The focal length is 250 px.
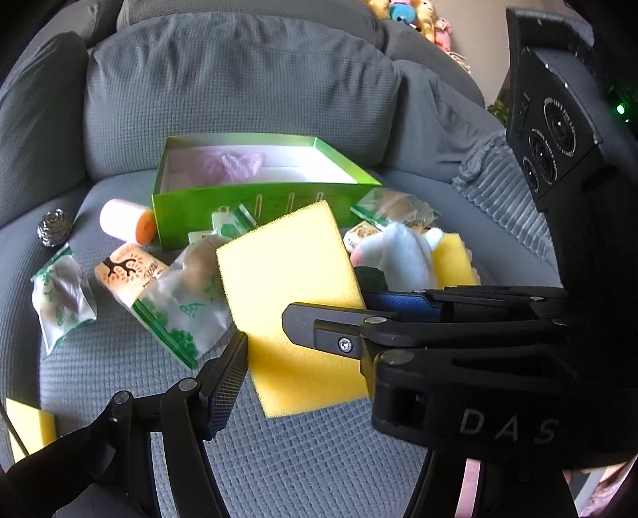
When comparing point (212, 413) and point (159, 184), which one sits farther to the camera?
point (159, 184)

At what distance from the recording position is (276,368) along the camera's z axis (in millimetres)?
103

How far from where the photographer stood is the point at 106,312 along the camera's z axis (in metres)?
0.158

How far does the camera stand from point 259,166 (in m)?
0.314

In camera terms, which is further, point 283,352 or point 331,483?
point 331,483

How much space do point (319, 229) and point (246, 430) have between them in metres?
0.139

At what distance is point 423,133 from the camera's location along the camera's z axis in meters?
0.545

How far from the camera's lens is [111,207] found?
0.640ft

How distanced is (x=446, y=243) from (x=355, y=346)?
23.6 centimetres

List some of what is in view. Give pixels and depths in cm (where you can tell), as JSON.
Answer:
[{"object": "tissue pack", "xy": [128, 271], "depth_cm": 16.9}, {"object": "steel scourer", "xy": [54, 233]}]

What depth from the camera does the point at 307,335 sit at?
93 mm

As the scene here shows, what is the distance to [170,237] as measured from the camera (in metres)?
0.218

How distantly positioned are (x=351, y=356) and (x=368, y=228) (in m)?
0.233

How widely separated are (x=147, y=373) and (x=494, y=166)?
3.284ft

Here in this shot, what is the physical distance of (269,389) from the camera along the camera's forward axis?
4.06 inches

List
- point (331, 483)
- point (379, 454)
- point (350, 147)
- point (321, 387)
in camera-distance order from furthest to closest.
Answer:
point (350, 147)
point (379, 454)
point (331, 483)
point (321, 387)

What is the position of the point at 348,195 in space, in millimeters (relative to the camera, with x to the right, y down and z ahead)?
(38, -94, 287)

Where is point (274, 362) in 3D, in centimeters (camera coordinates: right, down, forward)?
(-1.9, 4.0, 10.3)
